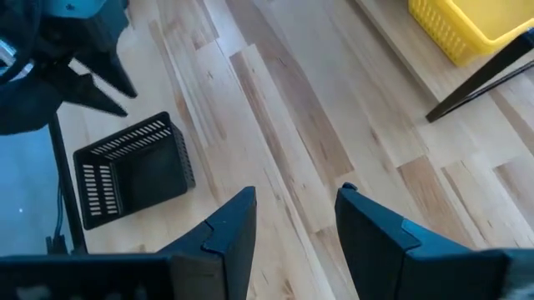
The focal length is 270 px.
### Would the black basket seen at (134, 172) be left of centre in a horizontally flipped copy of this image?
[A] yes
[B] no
B

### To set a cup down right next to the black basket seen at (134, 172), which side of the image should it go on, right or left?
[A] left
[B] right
A

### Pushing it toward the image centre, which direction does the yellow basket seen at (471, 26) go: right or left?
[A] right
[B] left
B

